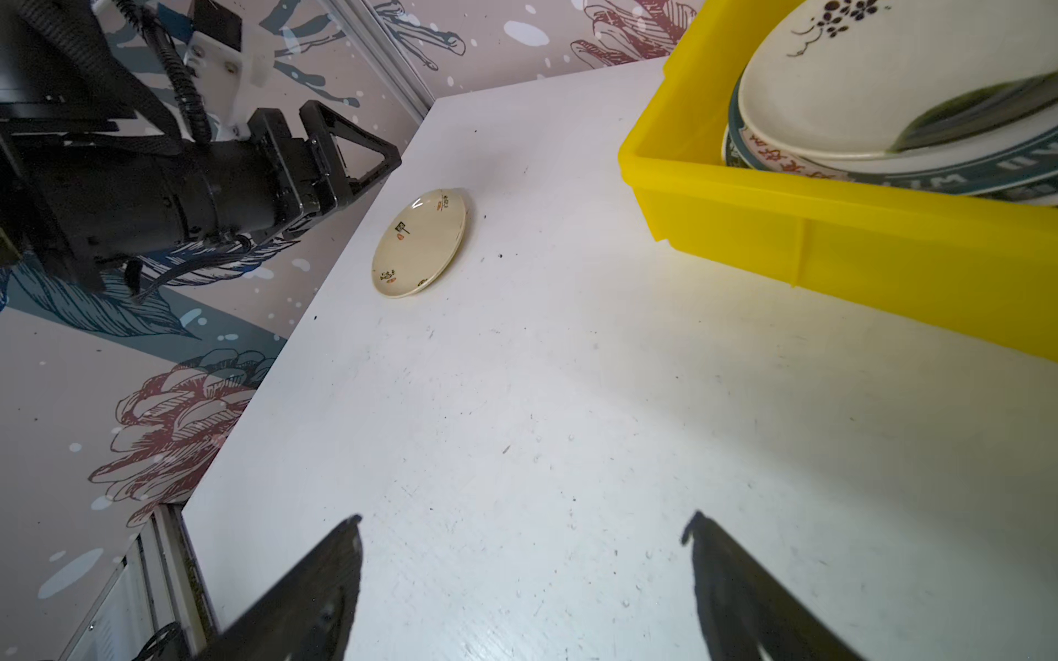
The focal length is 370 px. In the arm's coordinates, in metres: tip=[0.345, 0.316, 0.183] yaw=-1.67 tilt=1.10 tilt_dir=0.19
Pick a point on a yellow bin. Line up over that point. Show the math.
Yellow bin: pixel (945, 260)
Going straight down, the gripper lands at: (666, 561)
Gap right in the picture: about 0.151 m
Gap up in the picture: about 0.101 m
Picture right, in the arm's axes = (cos(yaw), sin(yaw)) = (cos(-1.67), sin(-1.67)) = (-0.099, -0.995)
Picture up, in the arm's axes = (-sin(yaw), cos(yaw)) = (0.995, -0.099)
Move = gap right * picture right + gap up * picture up = 0.151 * (-0.099, -0.995) + 0.101 * (0.995, -0.099) = (0.086, -0.160) m
New position = tip + move = (0.345, 0.316) + (0.086, -0.160) = (0.431, 0.156) m
Length of the move = sqrt(0.086^2 + (-0.160)^2) = 0.182 m
Already lined up (within 0.02 m)? 0.182 >= 0.02, so no
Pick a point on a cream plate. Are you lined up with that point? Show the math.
Cream plate: pixel (416, 249)
Going straight down, the gripper lands at: (666, 561)
Gap right in the picture: about -0.245 m
Gap up in the picture: about 0.324 m
Picture right, in the arm's axes = (cos(yaw), sin(yaw)) = (cos(-1.67), sin(-1.67)) = (-0.099, -0.995)
Picture up, in the arm's axes = (-sin(yaw), cos(yaw)) = (0.995, -0.099)
Move = gap right * picture right + gap up * picture up = -0.245 * (-0.099, -0.995) + 0.324 * (0.995, -0.099) = (0.347, 0.212) m
New position = tip + move = (0.345, 0.316) + (0.347, 0.212) = (0.692, 0.528) m
Length of the move = sqrt(0.347^2 + 0.212^2) = 0.407 m
Lined up (within 0.02 m)? 0.407 >= 0.02, so no
